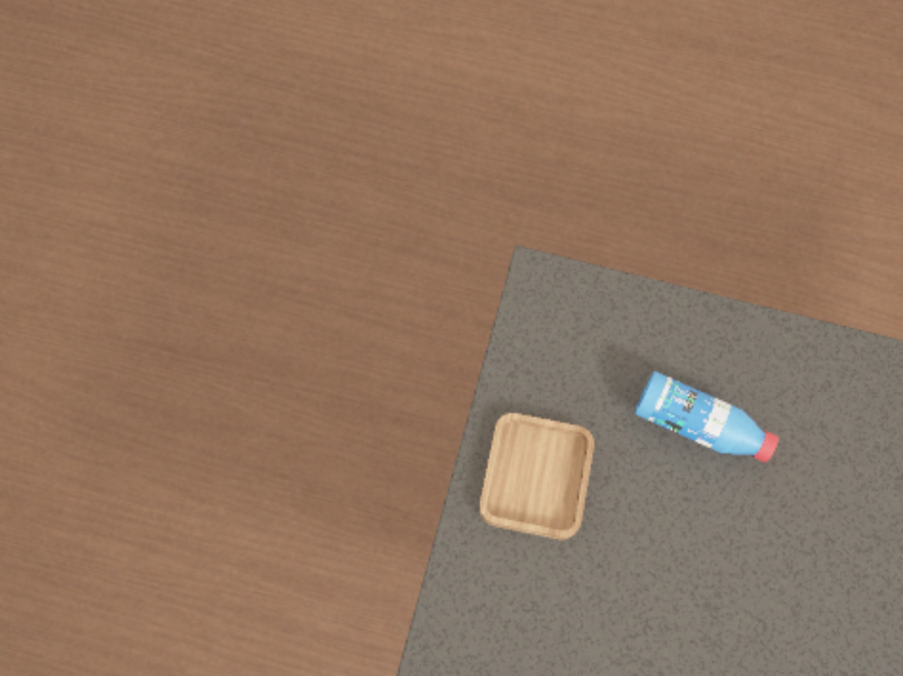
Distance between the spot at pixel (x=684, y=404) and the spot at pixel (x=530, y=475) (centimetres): 17.5
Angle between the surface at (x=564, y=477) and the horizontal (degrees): 0
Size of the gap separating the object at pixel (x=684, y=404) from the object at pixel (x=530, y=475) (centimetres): 5.2
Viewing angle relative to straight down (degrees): 22
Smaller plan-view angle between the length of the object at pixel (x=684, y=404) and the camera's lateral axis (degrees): 26
